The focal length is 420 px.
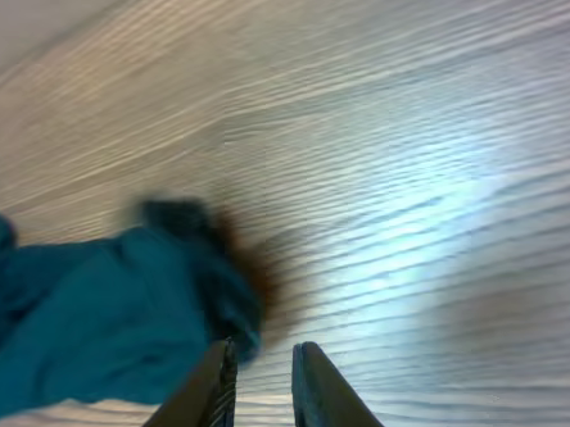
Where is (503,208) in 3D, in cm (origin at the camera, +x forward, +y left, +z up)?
(26.5, -13.5, 0.3)

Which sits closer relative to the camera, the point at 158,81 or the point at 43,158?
the point at 158,81

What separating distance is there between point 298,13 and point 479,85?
0.479 feet

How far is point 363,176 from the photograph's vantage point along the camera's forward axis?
29.8 cm

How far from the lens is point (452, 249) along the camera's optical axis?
0.274 m

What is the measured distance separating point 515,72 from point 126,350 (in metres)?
0.347

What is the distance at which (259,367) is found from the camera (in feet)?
1.045

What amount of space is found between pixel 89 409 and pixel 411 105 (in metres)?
0.383

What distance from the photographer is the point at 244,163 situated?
0.334 metres

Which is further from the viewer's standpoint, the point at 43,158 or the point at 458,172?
the point at 43,158

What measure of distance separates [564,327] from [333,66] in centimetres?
22.6

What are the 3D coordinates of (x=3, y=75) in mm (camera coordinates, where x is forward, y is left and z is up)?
(460, 326, 161)

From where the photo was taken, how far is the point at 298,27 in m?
0.325

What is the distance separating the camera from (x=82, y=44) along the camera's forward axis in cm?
41.4

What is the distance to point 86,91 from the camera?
40.7 centimetres

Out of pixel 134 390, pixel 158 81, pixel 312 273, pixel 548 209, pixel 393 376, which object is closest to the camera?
pixel 548 209

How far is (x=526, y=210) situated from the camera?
26.0cm

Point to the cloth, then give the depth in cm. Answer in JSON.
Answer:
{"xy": [48, 328], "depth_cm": 35.3}
